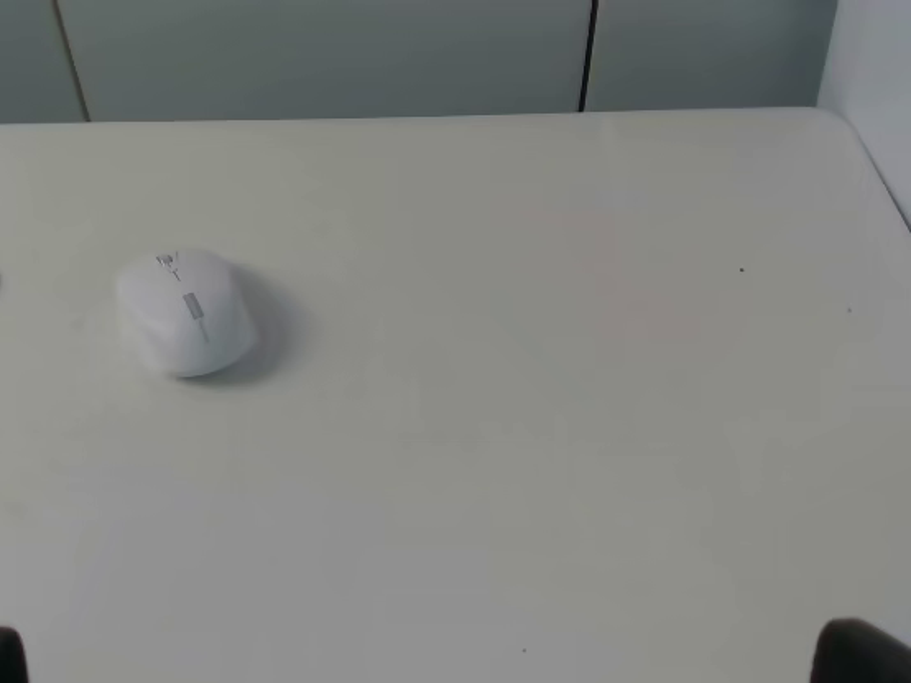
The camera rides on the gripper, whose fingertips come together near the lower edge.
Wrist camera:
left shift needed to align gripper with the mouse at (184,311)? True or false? True
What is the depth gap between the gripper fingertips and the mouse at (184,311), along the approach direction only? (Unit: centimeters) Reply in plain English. Along where the gripper points, the separation between its tips and the mouse at (184,311) is 35.4 centimeters.
